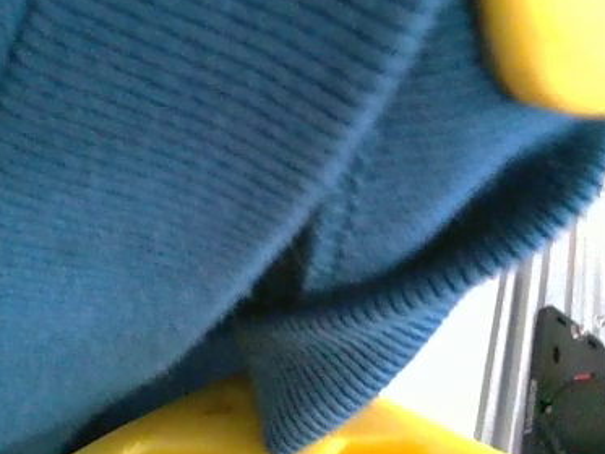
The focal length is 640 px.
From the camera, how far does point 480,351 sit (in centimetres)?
49.4

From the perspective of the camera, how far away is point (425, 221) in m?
0.048

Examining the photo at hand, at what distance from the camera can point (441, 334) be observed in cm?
47.8

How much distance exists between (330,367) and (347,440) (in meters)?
0.017

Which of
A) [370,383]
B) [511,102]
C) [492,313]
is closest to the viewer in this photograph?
[511,102]

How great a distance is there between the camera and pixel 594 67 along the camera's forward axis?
3.5 centimetres

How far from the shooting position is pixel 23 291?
58mm

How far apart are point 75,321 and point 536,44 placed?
48 millimetres

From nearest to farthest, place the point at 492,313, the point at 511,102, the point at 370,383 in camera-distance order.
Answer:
the point at 511,102 → the point at 370,383 → the point at 492,313

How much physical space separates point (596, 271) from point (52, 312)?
634 millimetres

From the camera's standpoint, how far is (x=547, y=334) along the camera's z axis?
1.741 feet

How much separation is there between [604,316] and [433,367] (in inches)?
8.75

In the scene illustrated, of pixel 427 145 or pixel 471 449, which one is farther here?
pixel 471 449

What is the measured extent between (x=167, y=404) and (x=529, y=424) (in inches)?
17.67

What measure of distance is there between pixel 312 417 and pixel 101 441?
0.082 ft

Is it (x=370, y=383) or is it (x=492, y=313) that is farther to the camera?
(x=492, y=313)

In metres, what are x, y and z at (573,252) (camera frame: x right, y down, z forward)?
(0.255, 0.023, 0.616)

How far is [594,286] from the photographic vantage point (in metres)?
0.606

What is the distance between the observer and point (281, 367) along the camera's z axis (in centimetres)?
6.4

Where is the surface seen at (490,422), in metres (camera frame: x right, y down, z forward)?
(0.131, 0.136, 0.466)

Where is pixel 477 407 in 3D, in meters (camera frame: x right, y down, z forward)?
(0.122, 0.126, 0.465)

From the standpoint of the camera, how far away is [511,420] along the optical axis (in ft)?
1.552

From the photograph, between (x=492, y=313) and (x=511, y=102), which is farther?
(x=492, y=313)
